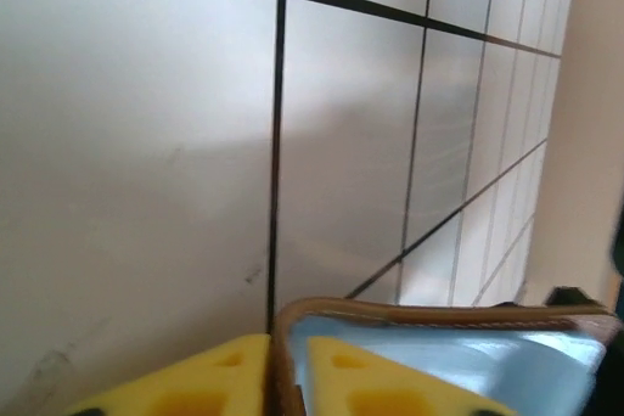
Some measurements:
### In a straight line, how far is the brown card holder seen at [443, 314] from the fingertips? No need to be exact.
~45 millimetres

